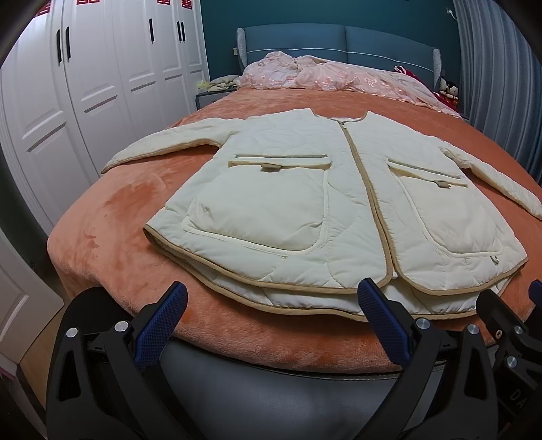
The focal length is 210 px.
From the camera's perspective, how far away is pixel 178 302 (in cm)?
9.5

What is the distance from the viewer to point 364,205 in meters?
0.217

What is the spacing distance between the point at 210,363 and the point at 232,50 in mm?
2315

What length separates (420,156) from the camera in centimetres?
31.5

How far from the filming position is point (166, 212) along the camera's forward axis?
0.710 ft

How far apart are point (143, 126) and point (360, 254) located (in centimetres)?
150.1

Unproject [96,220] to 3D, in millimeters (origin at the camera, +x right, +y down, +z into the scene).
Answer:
(-288, 2, 253)

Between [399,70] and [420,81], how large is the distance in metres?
0.207

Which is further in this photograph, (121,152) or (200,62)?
(200,62)

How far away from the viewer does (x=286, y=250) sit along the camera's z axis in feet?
0.575

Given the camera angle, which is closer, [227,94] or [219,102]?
[219,102]

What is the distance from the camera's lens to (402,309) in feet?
0.240

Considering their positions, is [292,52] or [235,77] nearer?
[292,52]

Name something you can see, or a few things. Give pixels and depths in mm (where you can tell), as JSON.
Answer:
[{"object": "wardrobe", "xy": [84, 84]}, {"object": "headboard", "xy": [338, 40]}, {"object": "curtain", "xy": [501, 74]}, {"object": "jacket", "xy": [325, 210], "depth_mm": 209}, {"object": "bed", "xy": [112, 237], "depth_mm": 225}]

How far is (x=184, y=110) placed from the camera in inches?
61.12

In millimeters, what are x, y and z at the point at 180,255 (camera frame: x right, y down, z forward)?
(-89, 35, 188)

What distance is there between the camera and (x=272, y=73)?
1.221 metres

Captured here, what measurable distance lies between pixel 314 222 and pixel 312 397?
15.9 centimetres
